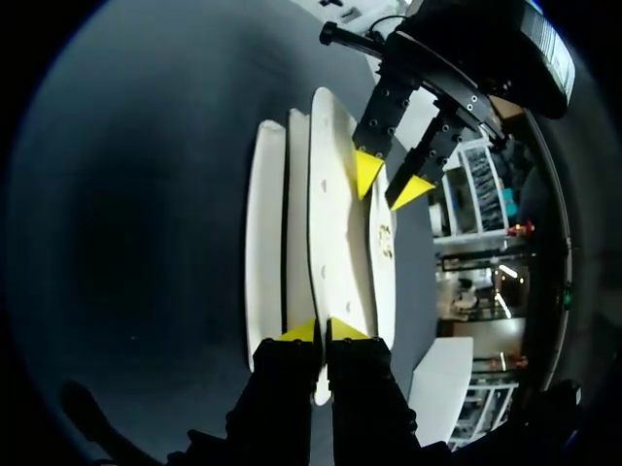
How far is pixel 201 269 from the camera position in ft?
0.353

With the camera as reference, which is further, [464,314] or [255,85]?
[464,314]

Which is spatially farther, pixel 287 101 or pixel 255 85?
pixel 287 101

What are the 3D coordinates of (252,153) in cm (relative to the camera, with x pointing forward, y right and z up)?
(14.4, -5.4, 6.8)

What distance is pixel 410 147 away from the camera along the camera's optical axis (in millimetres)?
491

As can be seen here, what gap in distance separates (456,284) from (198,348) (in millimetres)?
3648

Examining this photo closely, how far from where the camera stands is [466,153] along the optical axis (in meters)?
2.009

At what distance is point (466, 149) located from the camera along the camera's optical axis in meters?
2.004

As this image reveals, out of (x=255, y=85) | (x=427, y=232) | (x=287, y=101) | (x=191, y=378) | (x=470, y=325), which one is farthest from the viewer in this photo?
(x=470, y=325)

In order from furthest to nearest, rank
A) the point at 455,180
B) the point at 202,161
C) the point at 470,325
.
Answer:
the point at 470,325 > the point at 455,180 > the point at 202,161

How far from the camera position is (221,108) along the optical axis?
0.122 metres

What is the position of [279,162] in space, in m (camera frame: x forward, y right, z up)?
(0.157, -0.034, 0.064)

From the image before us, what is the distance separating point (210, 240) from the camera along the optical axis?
0.375 ft

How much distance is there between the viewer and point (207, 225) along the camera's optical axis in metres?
0.114

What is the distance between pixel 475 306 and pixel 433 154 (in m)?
3.599

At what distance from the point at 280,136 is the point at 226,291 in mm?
132

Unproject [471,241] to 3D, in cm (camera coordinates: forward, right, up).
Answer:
(187.0, 168.2, 0.4)

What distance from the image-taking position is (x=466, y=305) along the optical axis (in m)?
2.671

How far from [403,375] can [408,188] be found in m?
0.389

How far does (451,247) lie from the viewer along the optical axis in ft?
7.028

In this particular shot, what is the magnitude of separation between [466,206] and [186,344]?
272.6 cm

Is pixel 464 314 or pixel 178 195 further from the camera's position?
pixel 464 314

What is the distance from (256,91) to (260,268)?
16.0 cm
